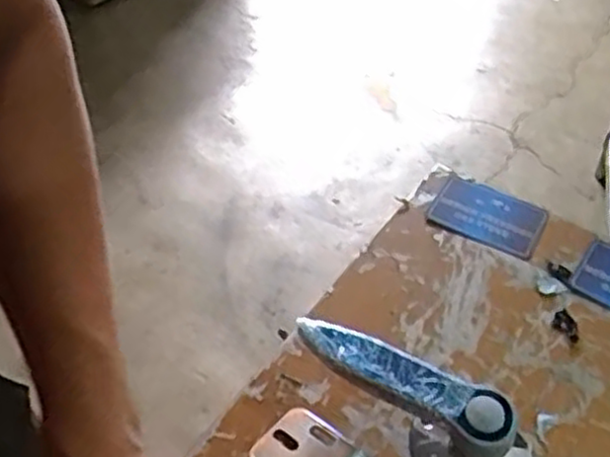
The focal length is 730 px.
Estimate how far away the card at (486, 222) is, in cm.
74.6
